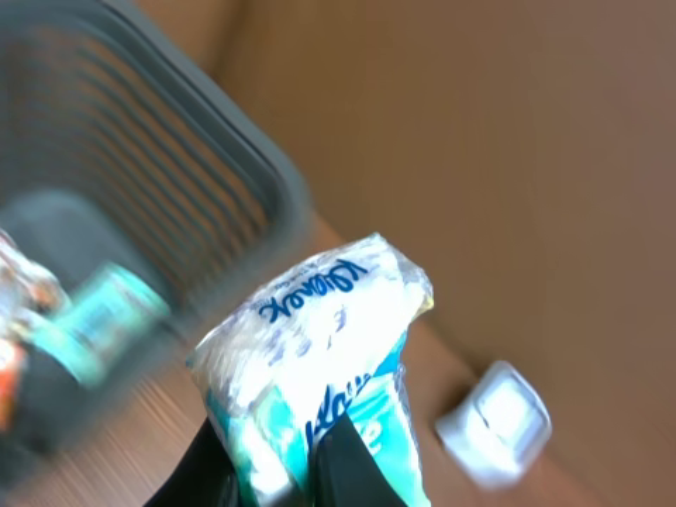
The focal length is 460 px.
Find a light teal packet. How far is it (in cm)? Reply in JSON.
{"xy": [117, 307], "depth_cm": 49.1}
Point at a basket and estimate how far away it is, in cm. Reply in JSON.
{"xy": [27, 103], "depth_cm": 41.0}
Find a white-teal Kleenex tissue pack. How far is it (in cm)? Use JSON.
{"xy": [296, 364], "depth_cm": 7.2}
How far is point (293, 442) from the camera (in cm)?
6.8
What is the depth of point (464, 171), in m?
0.58
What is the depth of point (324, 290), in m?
0.08
